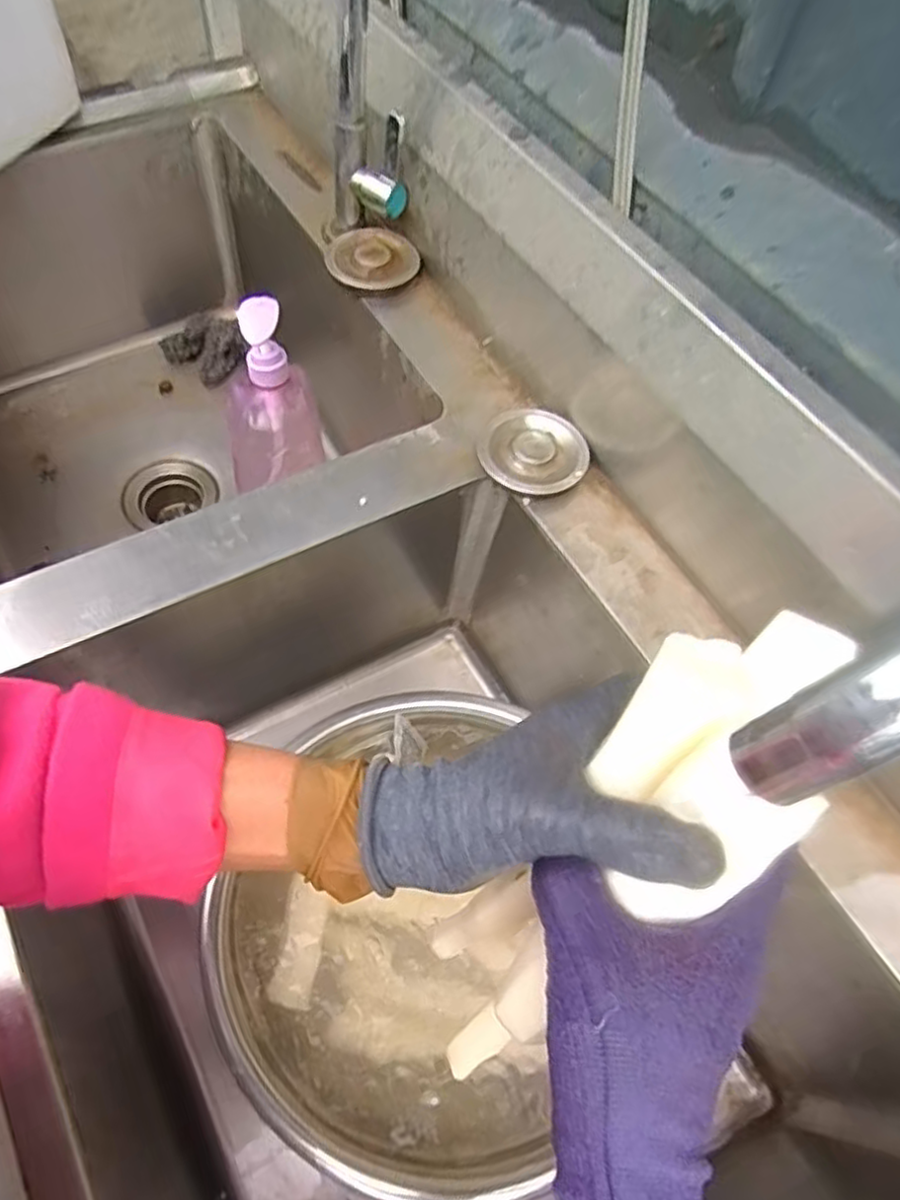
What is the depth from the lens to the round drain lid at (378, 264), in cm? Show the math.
Edges: (324, 260), (421, 260)
True size across the line of sight: about 8.9 cm
Size in the image = 421 - 324 = 97 px
Focal length: about 670 px
Distance = focal length * true size / size in the image = 670 * 8.9 / 97 = 61.5 cm
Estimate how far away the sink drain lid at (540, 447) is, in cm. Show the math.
Edges: (477, 453), (591, 453)
True size across the line of sight: about 8.9 cm
Size in the image = 591 - 477 = 114 px
Distance = focal length * true size / size in the image = 670 * 8.9 / 114 = 52.3 cm
